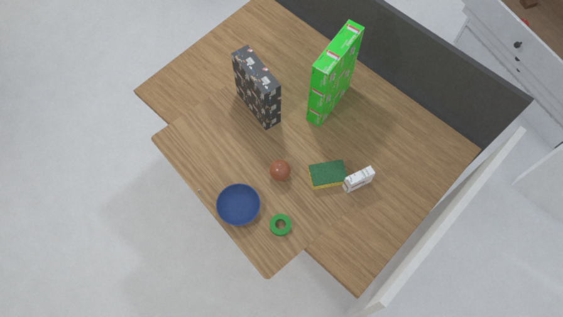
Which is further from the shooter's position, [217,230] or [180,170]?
[217,230]

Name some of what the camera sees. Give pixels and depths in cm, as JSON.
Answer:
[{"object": "box", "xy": [257, 87], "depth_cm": 122.9}]

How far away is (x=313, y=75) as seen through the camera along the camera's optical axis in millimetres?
1199

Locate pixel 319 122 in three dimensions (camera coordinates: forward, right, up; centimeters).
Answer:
(139.2, 12.4, 11.6)

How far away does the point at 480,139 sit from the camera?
4.660 feet

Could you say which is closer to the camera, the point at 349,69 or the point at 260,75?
the point at 260,75

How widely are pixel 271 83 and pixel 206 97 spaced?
324mm

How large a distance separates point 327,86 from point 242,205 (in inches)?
17.16

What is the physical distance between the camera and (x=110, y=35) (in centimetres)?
244.2

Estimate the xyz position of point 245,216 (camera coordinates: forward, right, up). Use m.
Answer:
(1.280, -0.107, -0.174)

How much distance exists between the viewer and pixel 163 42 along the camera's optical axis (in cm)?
242.4

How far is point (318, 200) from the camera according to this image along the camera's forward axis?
4.290 ft

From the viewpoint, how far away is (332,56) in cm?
117.5

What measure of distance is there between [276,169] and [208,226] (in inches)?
32.15

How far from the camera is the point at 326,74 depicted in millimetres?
1156

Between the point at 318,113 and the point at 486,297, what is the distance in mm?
1183

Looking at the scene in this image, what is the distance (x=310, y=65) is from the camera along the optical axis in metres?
1.523

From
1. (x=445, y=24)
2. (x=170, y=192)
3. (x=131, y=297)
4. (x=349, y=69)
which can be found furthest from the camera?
(x=445, y=24)
